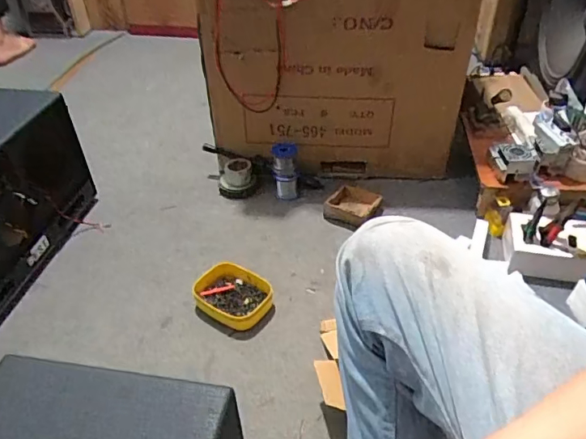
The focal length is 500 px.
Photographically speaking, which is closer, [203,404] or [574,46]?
[203,404]

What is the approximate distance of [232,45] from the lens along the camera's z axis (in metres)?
1.16

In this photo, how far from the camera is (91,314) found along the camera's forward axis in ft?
3.31

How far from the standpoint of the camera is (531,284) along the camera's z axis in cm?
100.1

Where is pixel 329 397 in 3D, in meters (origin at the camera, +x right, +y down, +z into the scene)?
(0.056, 0.276, 0.767)

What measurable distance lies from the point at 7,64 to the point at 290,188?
1.58m

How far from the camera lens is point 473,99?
1.32m

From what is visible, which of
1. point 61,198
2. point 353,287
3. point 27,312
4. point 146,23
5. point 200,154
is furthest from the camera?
point 146,23

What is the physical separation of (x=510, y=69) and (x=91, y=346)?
1599mm

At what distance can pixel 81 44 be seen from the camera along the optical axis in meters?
2.26

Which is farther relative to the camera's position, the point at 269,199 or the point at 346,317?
the point at 269,199

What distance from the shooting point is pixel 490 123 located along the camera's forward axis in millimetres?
1275

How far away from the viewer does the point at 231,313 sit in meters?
0.98

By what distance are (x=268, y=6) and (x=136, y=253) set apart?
0.60m

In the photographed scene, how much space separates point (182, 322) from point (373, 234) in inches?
22.38

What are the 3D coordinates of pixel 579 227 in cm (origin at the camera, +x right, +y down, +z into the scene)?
(60.4, 1.7, 103.3)

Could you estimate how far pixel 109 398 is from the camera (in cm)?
53.5

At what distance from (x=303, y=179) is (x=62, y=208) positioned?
0.58m

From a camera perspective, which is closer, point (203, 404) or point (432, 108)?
point (203, 404)

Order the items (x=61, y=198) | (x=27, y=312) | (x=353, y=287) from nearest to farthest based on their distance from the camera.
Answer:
1. (x=353, y=287)
2. (x=27, y=312)
3. (x=61, y=198)

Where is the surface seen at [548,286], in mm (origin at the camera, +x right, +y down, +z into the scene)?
(519, 136, 995)

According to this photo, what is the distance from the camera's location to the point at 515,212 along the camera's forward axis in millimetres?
1090

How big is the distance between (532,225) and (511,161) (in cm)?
15.4
